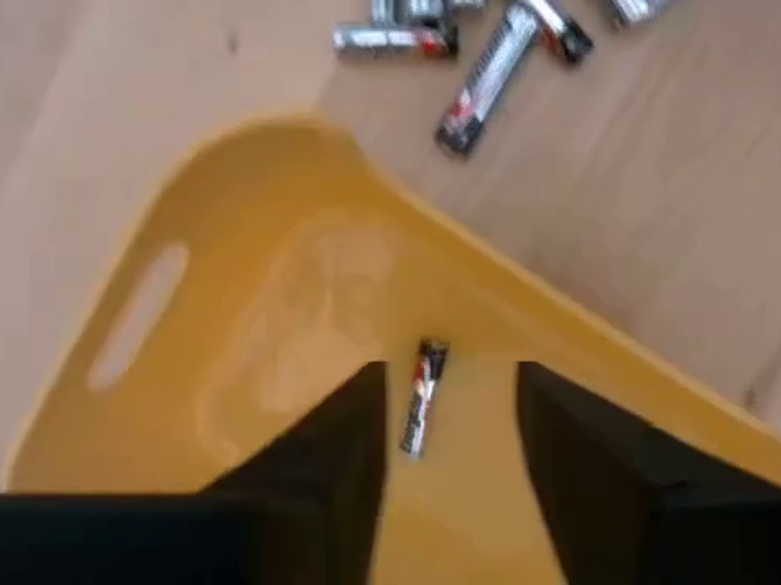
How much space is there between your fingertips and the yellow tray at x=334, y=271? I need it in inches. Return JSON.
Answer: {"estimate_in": 3.8}
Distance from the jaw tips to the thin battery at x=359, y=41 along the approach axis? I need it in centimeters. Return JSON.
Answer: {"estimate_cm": 10.3}
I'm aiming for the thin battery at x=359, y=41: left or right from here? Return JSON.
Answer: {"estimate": "left"}
